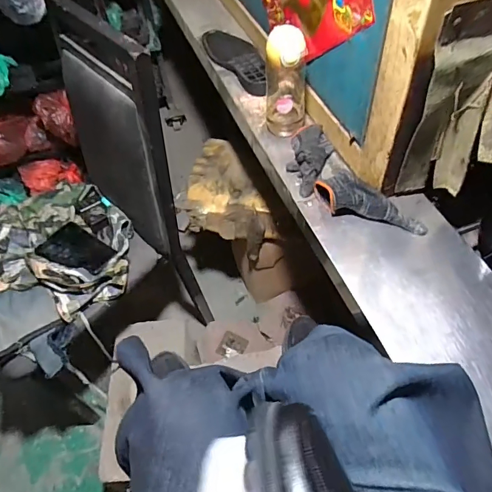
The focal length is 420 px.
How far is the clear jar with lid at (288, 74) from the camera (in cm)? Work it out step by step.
Edges: (285, 24), (285, 137)
Actual span ≈ 20.7 cm
Span in the image = 137 - 24 = 113 px
Distance = focal length × actual span / span in the image = 420 × 20.7 / 113 = 76.9 cm
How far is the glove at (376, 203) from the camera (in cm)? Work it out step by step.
Edges: (329, 177), (421, 235)
Actual span ≈ 18.2 cm
Span in the image = √((421 - 329)² + (235 - 177)²) = 109 px
Distance = focal length × actual span / span in the image = 420 × 18.2 / 109 = 70.1 cm
